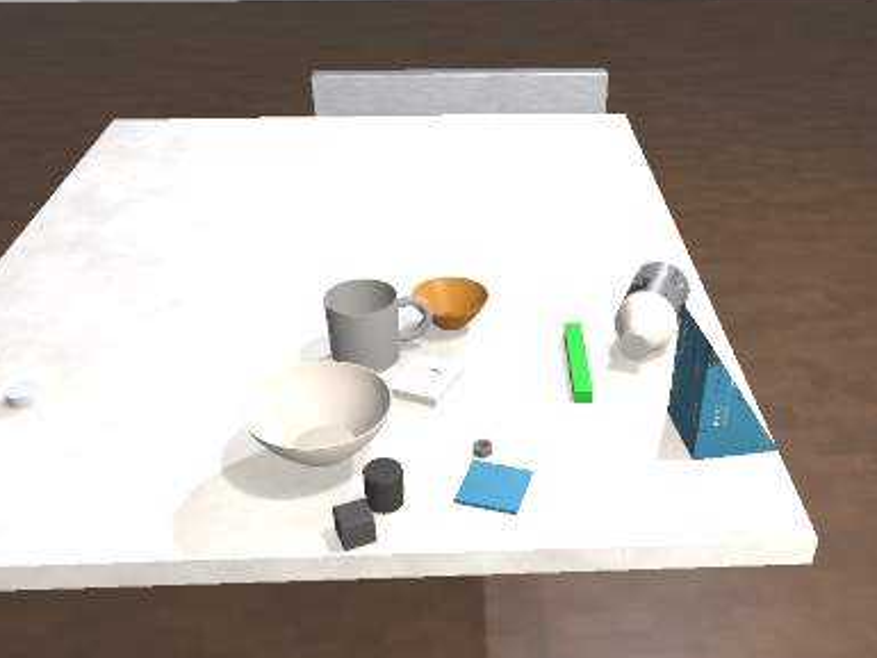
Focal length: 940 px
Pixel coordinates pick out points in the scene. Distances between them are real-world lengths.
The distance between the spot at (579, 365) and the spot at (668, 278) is 13.7 cm.
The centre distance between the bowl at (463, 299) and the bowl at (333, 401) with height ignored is 23.5 cm.
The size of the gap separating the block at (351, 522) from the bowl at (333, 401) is 4.4 cm.
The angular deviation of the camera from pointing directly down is 58°.
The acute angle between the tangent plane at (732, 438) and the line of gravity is 0°.
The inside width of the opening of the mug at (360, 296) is 6.8 cm.
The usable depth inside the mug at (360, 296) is 6.5 cm.
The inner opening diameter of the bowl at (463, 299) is 7.8 cm.
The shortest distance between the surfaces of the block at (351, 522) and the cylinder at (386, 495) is 1.0 cm.
